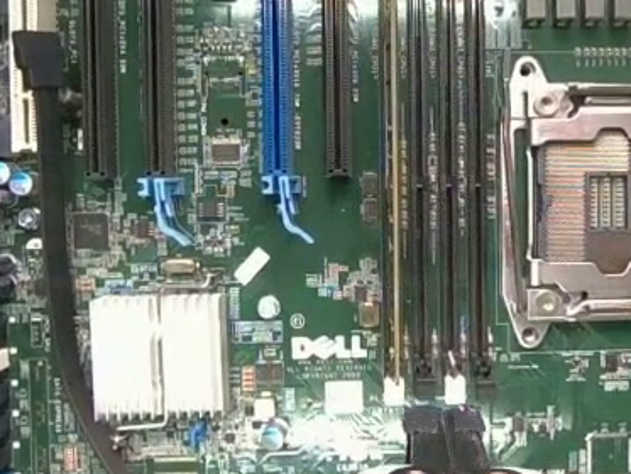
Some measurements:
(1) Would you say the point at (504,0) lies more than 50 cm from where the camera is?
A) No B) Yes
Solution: A
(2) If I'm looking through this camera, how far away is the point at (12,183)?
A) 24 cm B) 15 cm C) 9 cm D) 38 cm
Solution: A
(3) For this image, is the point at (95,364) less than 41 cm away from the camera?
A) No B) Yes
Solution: B
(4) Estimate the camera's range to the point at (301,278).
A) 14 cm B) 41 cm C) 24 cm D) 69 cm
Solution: C
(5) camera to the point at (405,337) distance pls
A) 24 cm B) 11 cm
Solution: A
